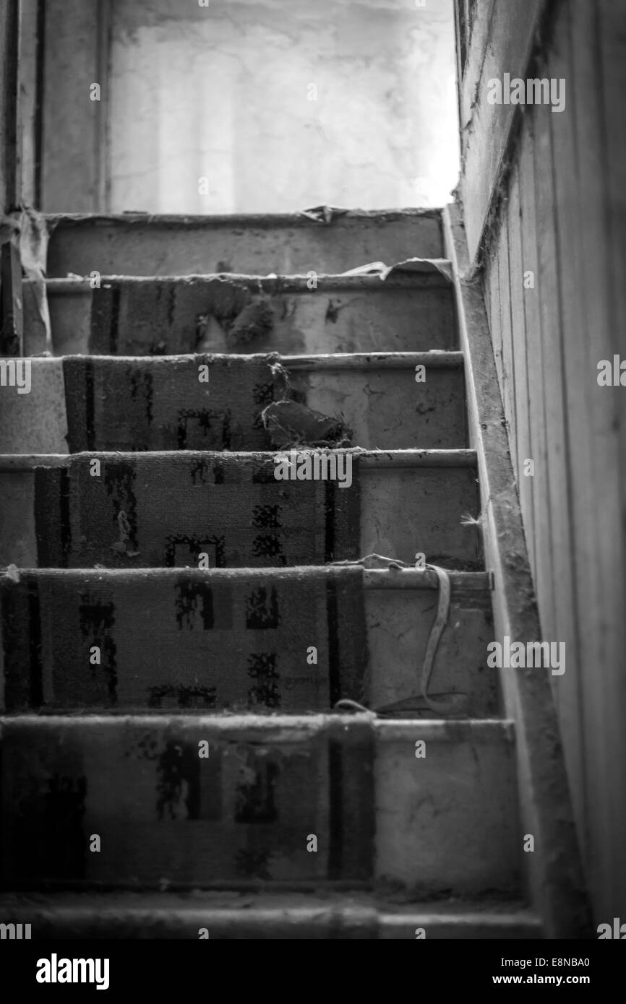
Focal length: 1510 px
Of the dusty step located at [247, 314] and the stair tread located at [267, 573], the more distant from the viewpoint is the dusty step.
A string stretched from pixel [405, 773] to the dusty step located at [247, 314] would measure 3 ft.
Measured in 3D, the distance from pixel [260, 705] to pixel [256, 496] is 1 ft.
